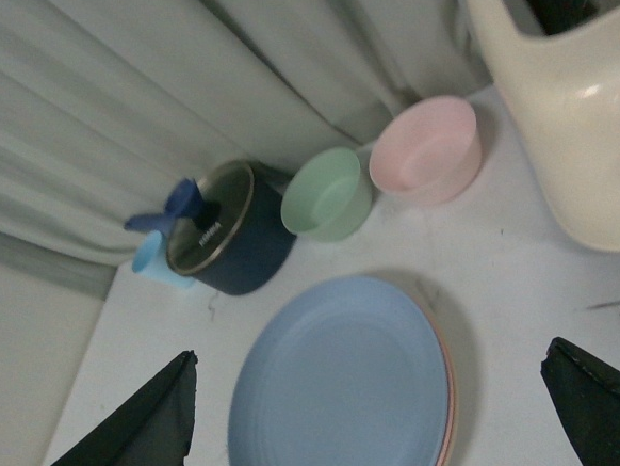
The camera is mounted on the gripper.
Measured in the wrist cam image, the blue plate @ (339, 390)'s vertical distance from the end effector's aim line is 236 mm down.
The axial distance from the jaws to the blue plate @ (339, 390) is 205 mm.
